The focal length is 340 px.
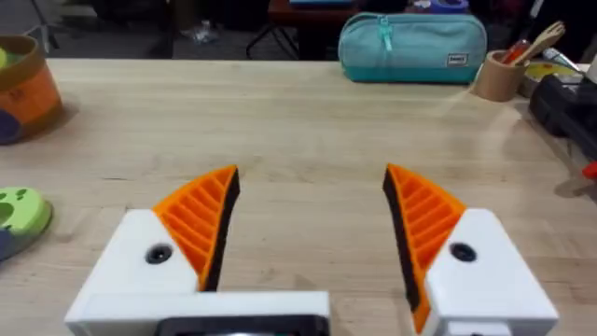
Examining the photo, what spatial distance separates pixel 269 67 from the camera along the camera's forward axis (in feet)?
1.885
